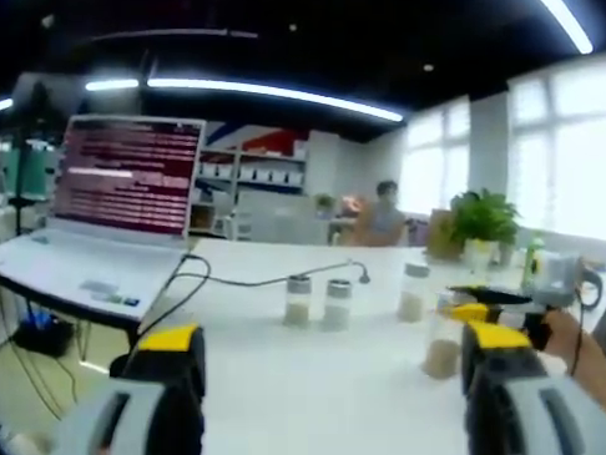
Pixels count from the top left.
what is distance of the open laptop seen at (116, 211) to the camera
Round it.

0.4 m.

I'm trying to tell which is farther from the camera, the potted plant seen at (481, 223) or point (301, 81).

Point (301, 81).

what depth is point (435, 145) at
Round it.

3.5 m.

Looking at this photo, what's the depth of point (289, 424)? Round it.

0.2 m.

